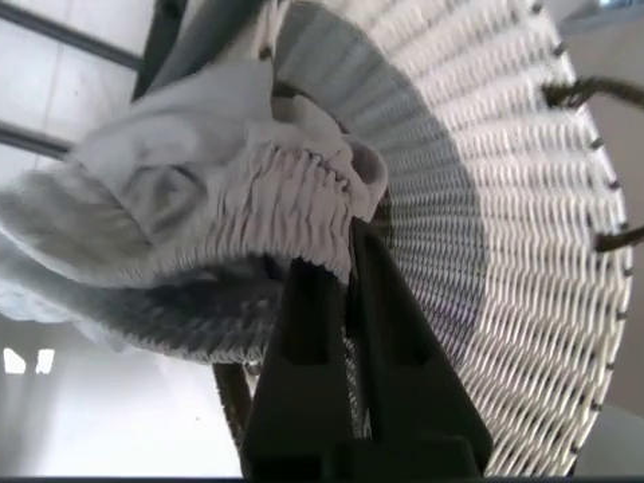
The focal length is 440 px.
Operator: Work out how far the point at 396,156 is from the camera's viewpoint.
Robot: 52.0 cm
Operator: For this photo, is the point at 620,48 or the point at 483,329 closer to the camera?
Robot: the point at 483,329
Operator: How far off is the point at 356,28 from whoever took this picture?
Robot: 39.6 cm
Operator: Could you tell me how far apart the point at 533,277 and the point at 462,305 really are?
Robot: 9.6 cm
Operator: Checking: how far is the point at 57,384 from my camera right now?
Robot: 57.5 cm
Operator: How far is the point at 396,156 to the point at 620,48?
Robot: 72.2 cm
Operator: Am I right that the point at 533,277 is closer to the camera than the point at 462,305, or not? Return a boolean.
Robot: true
